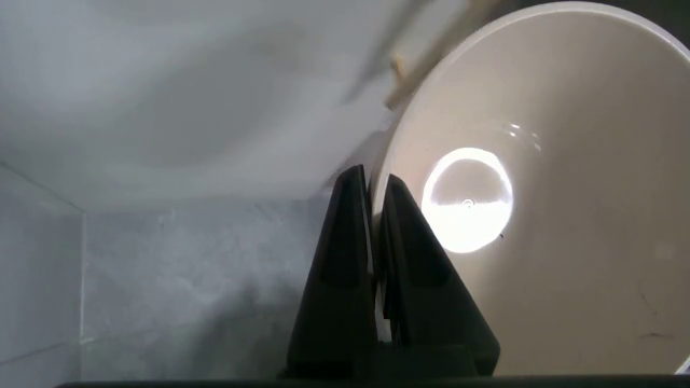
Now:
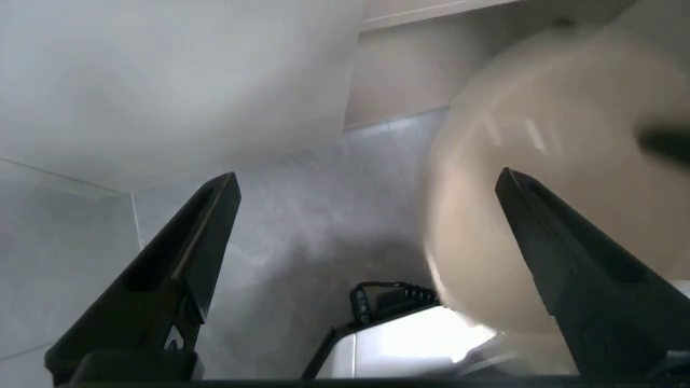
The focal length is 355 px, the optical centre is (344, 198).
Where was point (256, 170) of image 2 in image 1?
[220, 211]
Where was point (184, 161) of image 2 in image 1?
[167, 195]
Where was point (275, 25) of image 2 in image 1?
[317, 124]
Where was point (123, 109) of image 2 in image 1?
[161, 153]
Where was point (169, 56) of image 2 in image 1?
[231, 128]
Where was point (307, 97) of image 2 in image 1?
[305, 167]
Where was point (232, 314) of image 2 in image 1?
[170, 350]
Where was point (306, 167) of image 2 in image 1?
[267, 216]
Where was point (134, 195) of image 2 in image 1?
[89, 216]
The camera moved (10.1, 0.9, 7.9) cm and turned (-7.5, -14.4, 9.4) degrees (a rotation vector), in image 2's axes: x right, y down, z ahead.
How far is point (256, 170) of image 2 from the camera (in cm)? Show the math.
Same point in image 1: (220, 211)
Lens distortion: small
With the camera's turn undone = (220, 211) rotated by (7.5, 14.4, -9.4) degrees = (313, 177)
Parallax in x = 313 - 256 = 57 px
Pixels from centre = 313 - 344 = -31 px
Depth = (focal length × move right - pixels from centre × move ahead) / parallax = (355 × 10.1 - (-31) × 7.9) / 57 = (3585.5 - (-244.9)) / 57 = 3830.4 / 57 = 67.2 cm
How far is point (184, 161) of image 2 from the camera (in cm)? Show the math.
Same point in image 1: (167, 195)
Lens distortion: small
With the camera's turn undone = (167, 195) rotated by (7.5, 14.4, -9.4) degrees = (265, 170)
Parallax in x = 265 - 184 = 81 px
Pixels from centre = 265 - 344 = -79 px
Depth = (focal length × move right - pixels from centre × move ahead) / parallax = (355 × 10.1 - (-79) × 7.9) / 81 = (3585.5 - (-624.1)) / 81 = 4209.6 / 81 = 52.0 cm
